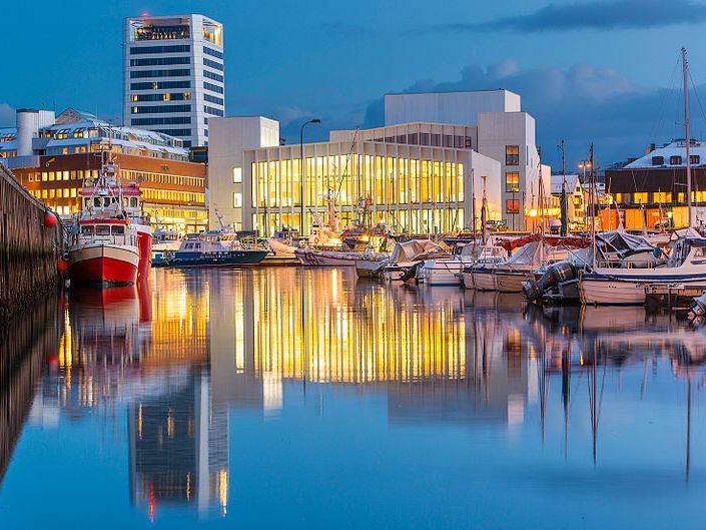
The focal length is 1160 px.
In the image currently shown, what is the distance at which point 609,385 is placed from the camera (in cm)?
2337

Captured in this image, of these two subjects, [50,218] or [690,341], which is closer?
[690,341]

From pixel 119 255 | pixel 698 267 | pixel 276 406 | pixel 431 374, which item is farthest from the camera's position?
pixel 119 255

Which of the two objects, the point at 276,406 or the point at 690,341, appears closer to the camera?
the point at 276,406

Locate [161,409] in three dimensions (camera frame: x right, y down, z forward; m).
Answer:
(-3.38, 2.55, 20.50)

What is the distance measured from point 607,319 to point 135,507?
1129 inches

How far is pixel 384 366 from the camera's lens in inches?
1048

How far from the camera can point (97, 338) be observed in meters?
34.5

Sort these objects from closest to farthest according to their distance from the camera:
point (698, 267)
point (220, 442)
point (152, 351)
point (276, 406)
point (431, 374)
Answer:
point (220, 442) < point (276, 406) < point (431, 374) < point (152, 351) < point (698, 267)

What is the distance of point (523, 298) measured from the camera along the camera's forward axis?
54.6 meters

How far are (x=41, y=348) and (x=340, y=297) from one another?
2744cm

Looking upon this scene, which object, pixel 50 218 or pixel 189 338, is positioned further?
pixel 50 218

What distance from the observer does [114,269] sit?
6829 cm

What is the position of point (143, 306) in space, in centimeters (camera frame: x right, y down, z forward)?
(-904, 177, 5002)

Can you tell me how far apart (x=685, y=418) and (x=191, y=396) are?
9.04 m

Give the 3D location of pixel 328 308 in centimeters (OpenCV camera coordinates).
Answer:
(-100, 180, 4840)

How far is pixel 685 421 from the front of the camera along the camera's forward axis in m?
19.2

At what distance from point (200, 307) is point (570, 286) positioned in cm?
1577

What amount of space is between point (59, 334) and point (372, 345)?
1051 cm

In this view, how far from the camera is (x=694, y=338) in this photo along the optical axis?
32794 millimetres

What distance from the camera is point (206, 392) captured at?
74.3 feet

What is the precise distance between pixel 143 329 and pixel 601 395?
1926cm

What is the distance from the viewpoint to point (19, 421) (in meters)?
19.3
